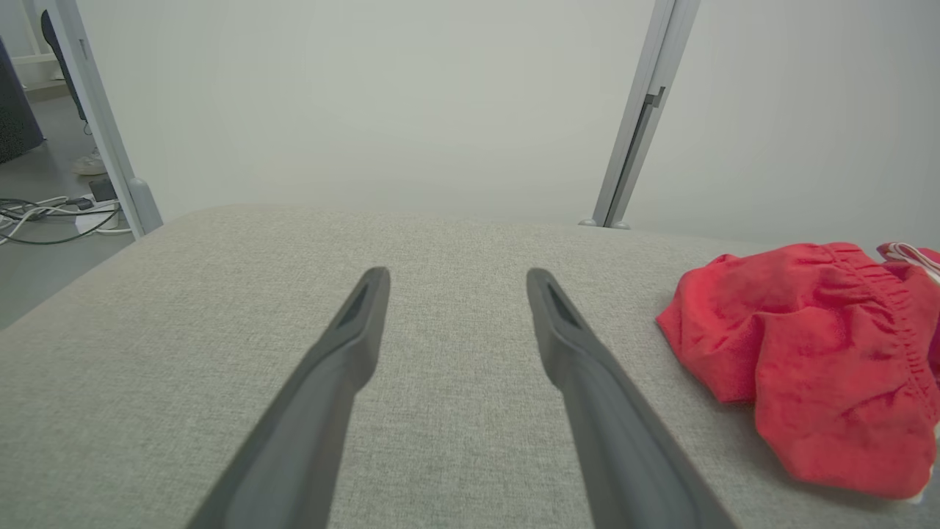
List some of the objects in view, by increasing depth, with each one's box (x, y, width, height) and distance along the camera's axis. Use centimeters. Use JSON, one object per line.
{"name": "red cloth", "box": [657, 243, 283, 256], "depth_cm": 17.3}
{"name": "white shoe", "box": [71, 148, 35, 28], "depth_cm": 127.5}

